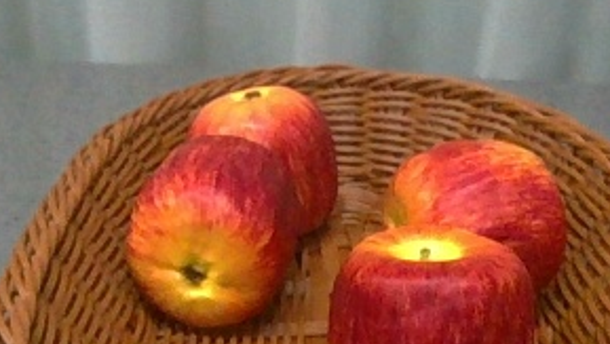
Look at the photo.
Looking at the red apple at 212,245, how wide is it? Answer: 0.063 metres wide.
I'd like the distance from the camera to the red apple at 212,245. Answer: About 0.308 metres from the camera.
